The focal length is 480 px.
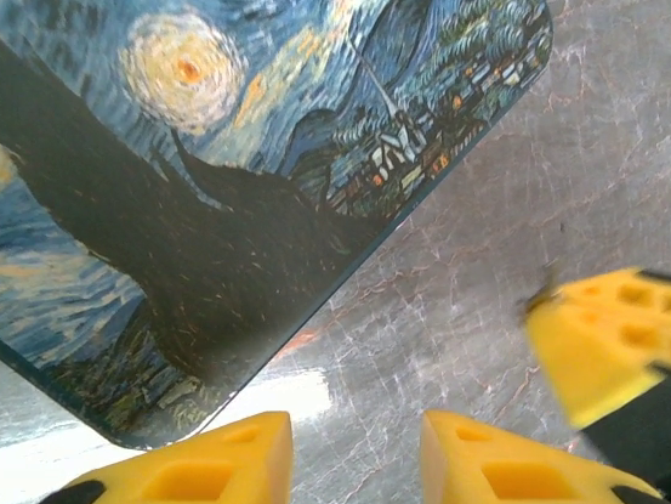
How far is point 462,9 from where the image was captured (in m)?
0.132

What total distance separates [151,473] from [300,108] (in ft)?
0.262

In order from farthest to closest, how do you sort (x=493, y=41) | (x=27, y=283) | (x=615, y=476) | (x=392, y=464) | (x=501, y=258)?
(x=501, y=258), (x=392, y=464), (x=493, y=41), (x=27, y=283), (x=615, y=476)

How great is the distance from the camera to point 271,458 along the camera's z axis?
0.242ft

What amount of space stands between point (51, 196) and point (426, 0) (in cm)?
10.2

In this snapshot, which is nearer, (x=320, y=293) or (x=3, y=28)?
(x=3, y=28)

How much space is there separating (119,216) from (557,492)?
89mm

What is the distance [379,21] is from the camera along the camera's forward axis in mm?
119

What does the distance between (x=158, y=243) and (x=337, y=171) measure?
0.149 feet

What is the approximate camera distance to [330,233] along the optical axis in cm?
11.9

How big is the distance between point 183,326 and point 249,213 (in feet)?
0.093

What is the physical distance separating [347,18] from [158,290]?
0.252ft

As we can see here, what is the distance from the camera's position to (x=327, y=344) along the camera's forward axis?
0.690 feet

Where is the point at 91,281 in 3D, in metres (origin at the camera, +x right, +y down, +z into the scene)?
(-0.047, 0.006, 0.093)

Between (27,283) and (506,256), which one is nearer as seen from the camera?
(27,283)

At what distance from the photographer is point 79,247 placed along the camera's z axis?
0.300 ft

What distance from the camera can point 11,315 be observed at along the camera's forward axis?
87mm

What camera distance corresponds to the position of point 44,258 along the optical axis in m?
0.089

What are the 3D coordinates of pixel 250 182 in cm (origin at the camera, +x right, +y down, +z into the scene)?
(-1.9, -1.5, 10.7)

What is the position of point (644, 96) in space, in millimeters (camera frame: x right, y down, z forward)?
(214, -107, 321)

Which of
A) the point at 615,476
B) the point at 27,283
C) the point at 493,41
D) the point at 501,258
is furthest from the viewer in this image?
the point at 501,258

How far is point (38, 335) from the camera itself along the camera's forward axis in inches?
3.52

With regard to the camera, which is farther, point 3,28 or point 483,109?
point 483,109
